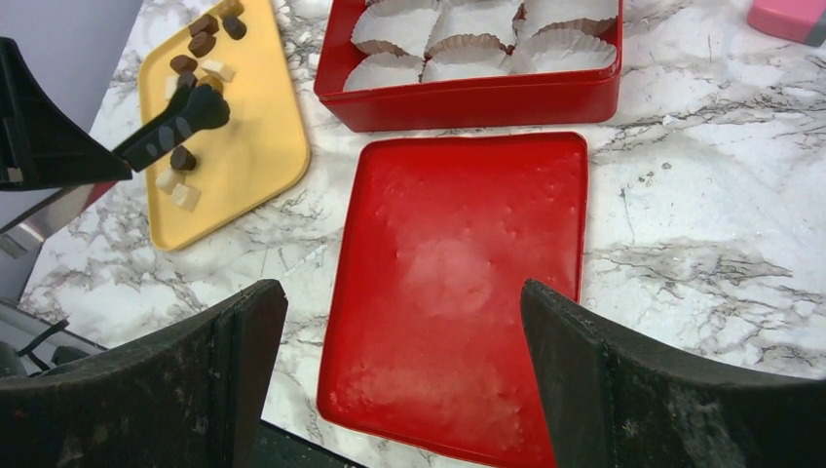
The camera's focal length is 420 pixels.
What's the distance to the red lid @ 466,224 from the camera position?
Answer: Roughly 0.351 m.
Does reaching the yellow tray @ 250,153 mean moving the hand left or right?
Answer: Confirmed: left.
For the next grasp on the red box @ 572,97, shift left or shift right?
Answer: Right, no doubt.
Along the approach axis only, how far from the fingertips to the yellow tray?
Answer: Roughly 0.290 m.
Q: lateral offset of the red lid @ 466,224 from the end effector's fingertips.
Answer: Maybe 0.047 m right.
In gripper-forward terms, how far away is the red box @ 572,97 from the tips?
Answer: 0.192 m along the approach axis.
